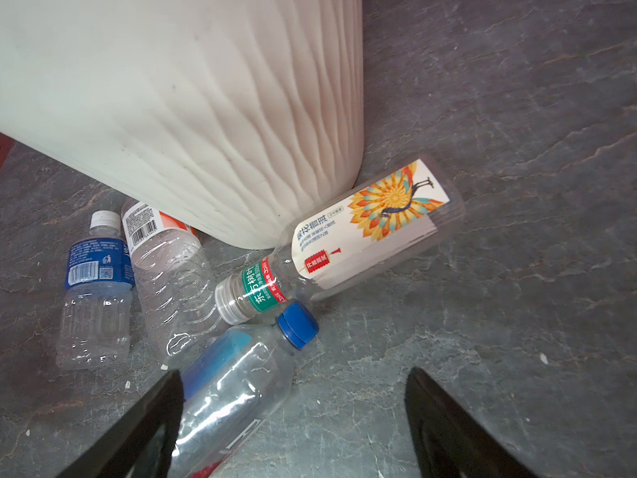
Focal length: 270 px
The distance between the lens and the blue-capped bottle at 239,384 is 186 millimetres.
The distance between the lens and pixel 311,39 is 124 millimetres.
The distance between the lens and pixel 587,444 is 190 millimetres.
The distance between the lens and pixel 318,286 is 208 millimetres.
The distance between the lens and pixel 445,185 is 195 millimetres.
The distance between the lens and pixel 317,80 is 142 millimetres.
